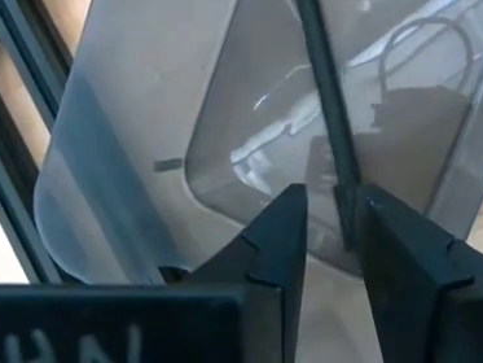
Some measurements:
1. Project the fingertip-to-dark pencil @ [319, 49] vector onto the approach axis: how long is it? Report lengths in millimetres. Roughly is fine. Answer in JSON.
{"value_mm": 98}
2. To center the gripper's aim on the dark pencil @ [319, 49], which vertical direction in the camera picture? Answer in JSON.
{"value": "up"}
